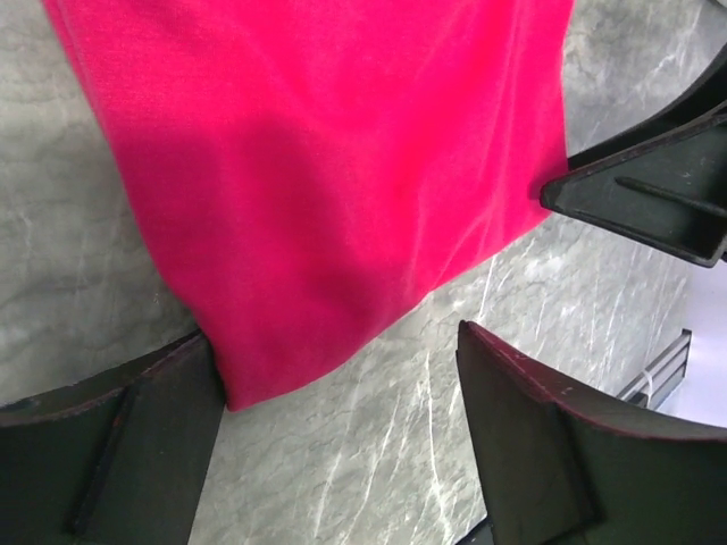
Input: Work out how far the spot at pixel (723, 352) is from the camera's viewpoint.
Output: About 0.598 m.
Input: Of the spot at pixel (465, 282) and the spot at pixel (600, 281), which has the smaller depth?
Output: The spot at pixel (465, 282).
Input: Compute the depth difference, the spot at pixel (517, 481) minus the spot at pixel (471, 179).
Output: About -0.104 m.
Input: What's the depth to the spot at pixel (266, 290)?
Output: About 0.146 m.
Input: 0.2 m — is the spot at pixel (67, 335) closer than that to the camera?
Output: Yes.
